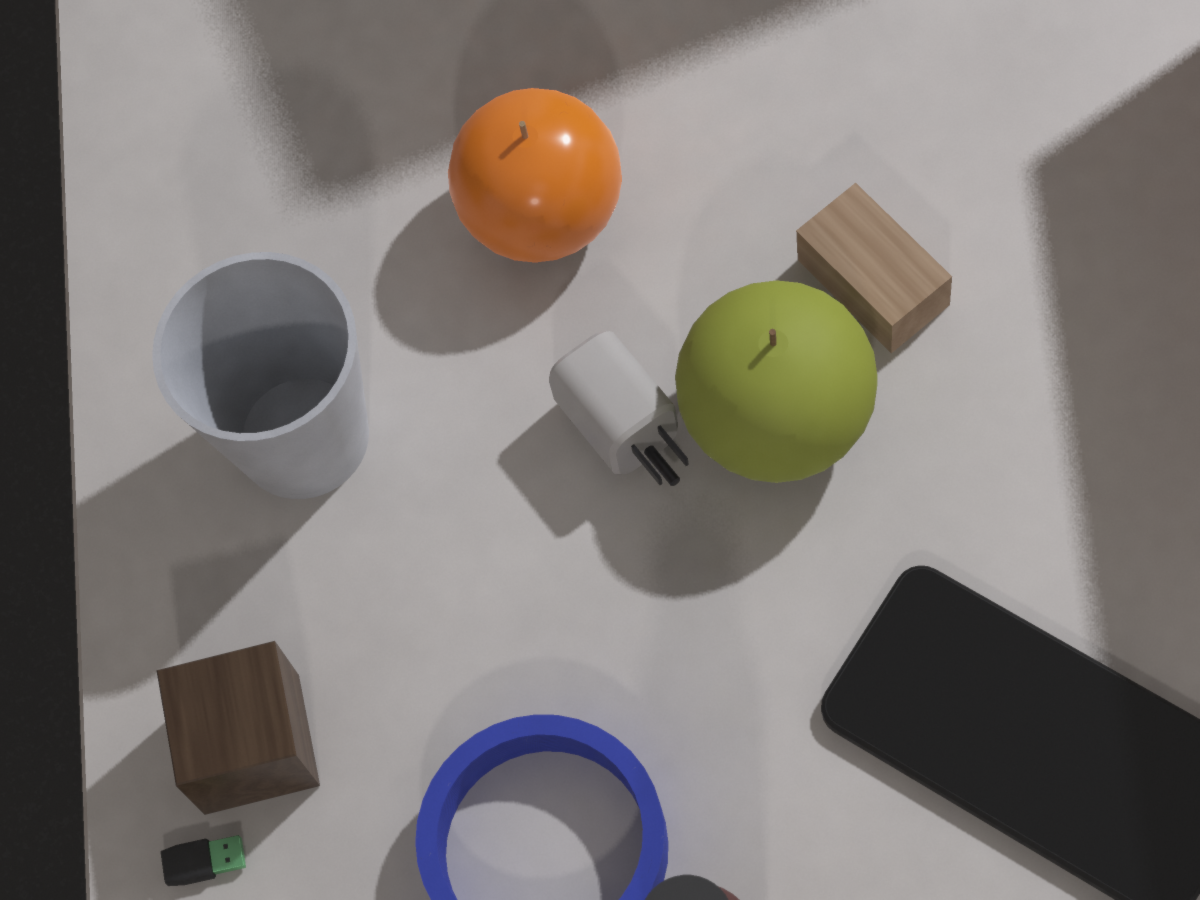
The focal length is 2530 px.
From the viewpoint of this photo, the block at column 873, row 267 is 99.3 centimetres away.
Between the point at column 639, row 70 and the cube at column 237, row 728, the one that comes first in depth is the cube at column 237, row 728.
In camera coordinates, the charger at column 617, row 406 has a depth of 96.9 centimetres.
As the crow flies, the block at column 873, row 267 to the USB stick at column 201, row 860 is 34.5 centimetres.
Along the camera's viewing axis, the USB stick at column 201, row 860 is 94.8 centimetres out.
The distance of the cube at column 237, row 728 from the charger at column 617, row 406 is about 18.8 centimetres.
The distance between the camera and the point at column 311, row 174 comes out to 106.3 centimetres.
